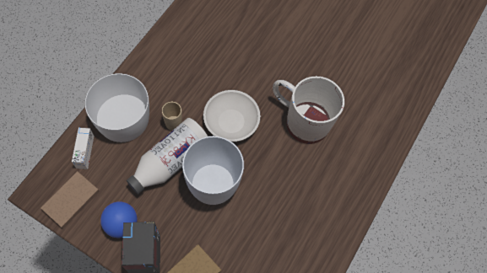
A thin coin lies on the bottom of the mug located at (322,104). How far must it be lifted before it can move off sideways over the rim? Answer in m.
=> 0.093
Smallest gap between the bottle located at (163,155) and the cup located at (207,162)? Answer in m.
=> 0.010
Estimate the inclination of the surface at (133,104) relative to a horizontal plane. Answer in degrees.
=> 0
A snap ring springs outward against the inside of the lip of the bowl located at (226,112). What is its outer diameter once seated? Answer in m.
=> 0.091
